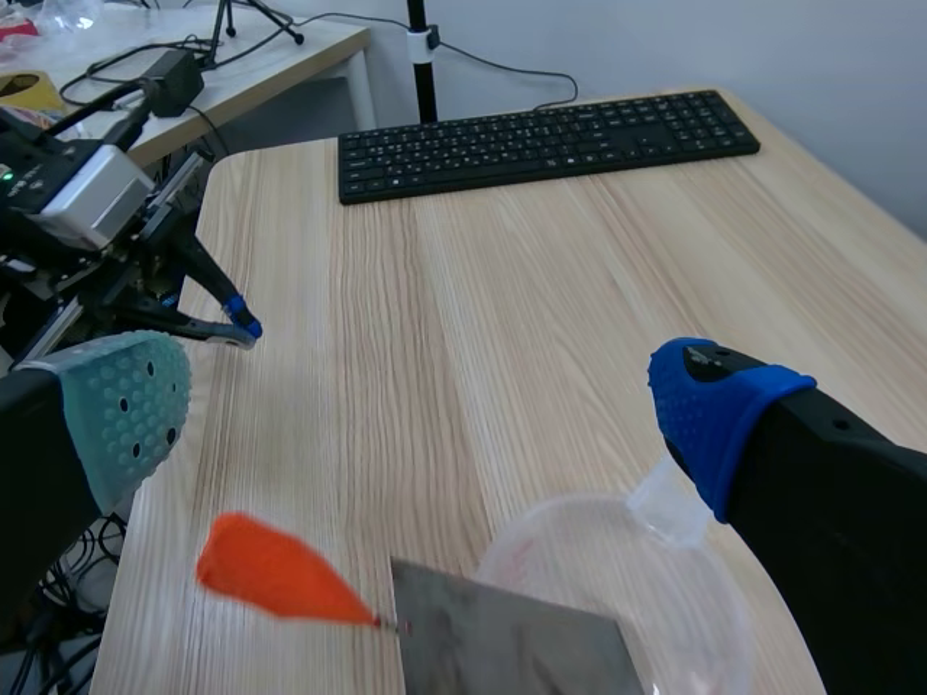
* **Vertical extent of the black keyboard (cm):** 2
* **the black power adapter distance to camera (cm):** 65
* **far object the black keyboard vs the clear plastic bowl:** black keyboard
